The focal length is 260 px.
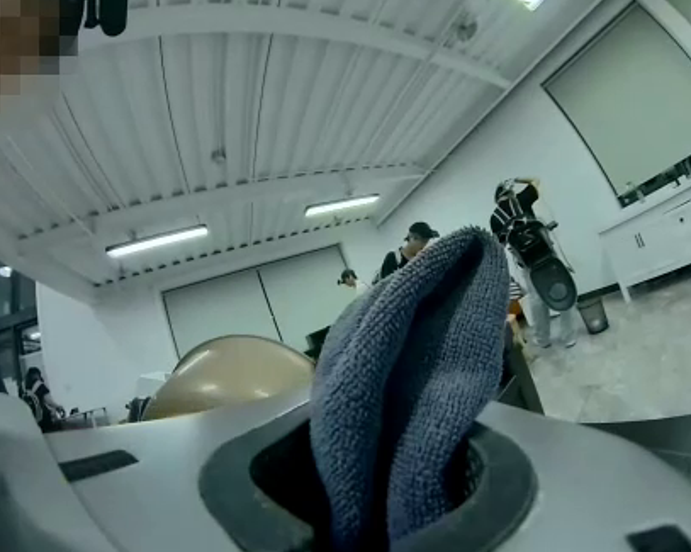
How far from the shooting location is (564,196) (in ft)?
7.554

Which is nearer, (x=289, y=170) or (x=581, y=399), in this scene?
(x=581, y=399)

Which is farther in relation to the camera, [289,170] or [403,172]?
[403,172]

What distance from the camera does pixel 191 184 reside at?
246.3 centimetres

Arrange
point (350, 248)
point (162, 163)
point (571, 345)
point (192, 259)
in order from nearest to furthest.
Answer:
point (571, 345), point (162, 163), point (192, 259), point (350, 248)

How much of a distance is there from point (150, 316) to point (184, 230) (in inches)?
86.91

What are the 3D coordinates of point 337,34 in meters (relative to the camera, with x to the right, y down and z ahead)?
(-0.097, -1.599, 1.302)

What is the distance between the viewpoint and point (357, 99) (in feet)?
7.137

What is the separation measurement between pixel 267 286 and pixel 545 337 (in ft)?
14.207

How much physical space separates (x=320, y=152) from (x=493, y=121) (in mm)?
2388

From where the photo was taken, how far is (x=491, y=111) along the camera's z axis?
2.737 meters

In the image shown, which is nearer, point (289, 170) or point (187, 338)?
point (289, 170)

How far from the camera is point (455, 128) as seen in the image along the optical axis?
3085 mm

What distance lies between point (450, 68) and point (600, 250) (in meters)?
2.631

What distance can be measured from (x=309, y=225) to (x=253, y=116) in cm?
289.3

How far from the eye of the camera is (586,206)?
2.106 meters

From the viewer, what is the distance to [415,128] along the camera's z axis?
2948 millimetres

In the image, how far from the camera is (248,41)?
129.4cm

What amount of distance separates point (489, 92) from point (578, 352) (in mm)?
3103

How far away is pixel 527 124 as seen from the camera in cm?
240.4

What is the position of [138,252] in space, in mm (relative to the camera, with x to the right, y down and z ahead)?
(-3016, -292, 3230)

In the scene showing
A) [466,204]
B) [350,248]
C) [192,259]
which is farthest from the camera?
[350,248]

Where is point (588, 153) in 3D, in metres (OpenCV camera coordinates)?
(2.663, -1.321, 1.918)
